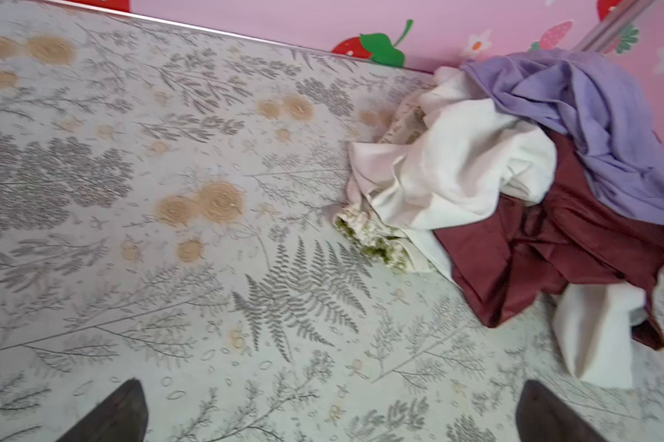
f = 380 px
end effector lateral offset to the cloth at pixel x=577, y=93	10.8 inches to the right.
jaw tips to the cloth at pixel x=577, y=93 forward along the gripper's pointing direction	13.9 inches.
